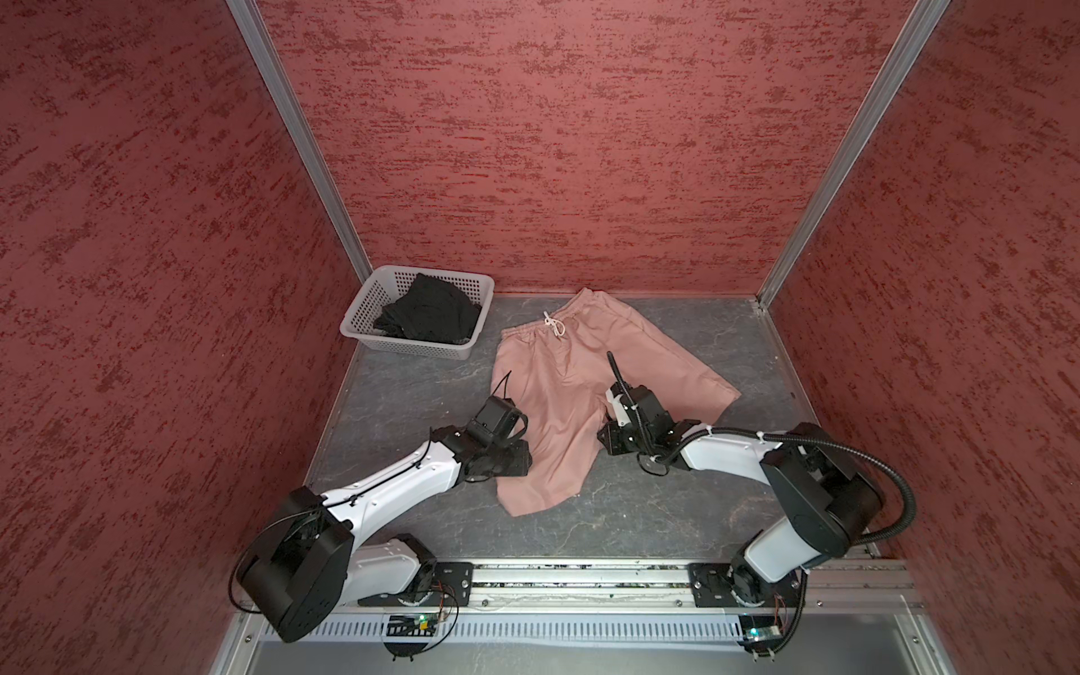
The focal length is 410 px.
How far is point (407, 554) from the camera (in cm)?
63.1
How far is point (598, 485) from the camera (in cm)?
87.7
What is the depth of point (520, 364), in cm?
106.0
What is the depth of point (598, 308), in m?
1.189
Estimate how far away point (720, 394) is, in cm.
100.3
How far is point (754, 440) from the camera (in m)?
0.547
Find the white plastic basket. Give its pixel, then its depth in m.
(361, 319), 1.081 m
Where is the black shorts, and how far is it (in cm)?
(419, 313), 108.0 cm
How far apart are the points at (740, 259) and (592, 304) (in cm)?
44.1
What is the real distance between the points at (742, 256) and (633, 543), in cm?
81.9
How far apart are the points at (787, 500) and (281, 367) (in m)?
0.924
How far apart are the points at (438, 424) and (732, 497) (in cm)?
67.0
